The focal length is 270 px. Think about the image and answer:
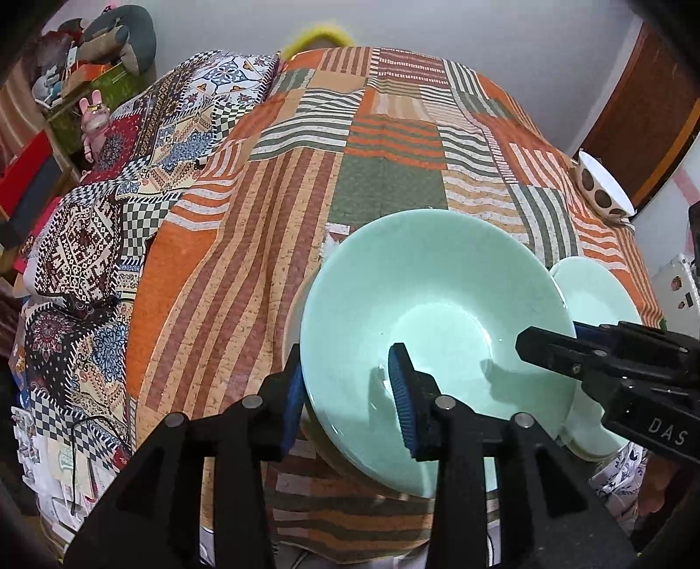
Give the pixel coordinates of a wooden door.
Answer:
(643, 110)

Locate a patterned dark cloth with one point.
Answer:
(131,175)

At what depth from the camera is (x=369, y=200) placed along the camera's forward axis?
237 millimetres

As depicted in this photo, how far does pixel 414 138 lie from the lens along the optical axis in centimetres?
29.6

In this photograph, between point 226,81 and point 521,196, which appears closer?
point 521,196

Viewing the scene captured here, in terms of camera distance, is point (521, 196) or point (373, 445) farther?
point (521, 196)

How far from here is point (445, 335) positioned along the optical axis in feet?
0.50

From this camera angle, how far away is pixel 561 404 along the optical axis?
0.332 feet

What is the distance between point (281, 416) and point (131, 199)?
1.528 ft

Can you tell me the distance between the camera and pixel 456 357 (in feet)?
0.49

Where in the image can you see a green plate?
(595, 298)

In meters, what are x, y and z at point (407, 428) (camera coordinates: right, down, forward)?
(0.018, 0.047, 0.077)

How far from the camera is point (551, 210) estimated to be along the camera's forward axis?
0.766ft

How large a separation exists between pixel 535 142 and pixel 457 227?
374mm

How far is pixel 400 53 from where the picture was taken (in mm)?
529

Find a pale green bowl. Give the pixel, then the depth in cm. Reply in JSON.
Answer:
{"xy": [438, 285], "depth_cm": 15.7}

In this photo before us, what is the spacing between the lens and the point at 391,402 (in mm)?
131

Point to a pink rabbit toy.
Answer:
(94, 118)

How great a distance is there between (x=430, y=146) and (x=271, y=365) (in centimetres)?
29.4

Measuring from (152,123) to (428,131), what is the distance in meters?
0.61

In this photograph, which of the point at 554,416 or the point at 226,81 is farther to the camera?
the point at 226,81

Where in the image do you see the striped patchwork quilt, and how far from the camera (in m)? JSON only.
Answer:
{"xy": [385, 188], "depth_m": 0.246}

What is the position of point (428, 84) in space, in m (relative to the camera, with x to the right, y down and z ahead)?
(0.182, -0.468, 0.487)
